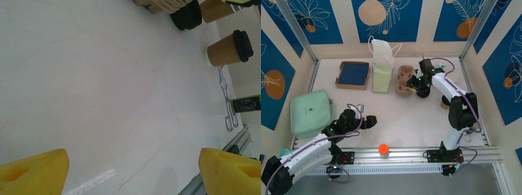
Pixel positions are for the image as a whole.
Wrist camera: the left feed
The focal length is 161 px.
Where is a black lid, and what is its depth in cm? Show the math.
Pixel: (243, 45)
Endpoints: (237, 29), (248, 60)
Span in pixels = sqrt((248 - 237)**2 + (60 - 29)**2) = 33 px
Real span ~ 8.5 cm
Depth = focal length * real span / span in pixels = 161 * 8.5 / 33 = 41.5 cm
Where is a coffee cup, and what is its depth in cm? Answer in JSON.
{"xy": [222, 52], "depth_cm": 43.1}
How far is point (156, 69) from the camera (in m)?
0.298
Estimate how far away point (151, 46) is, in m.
0.301
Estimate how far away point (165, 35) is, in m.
0.343
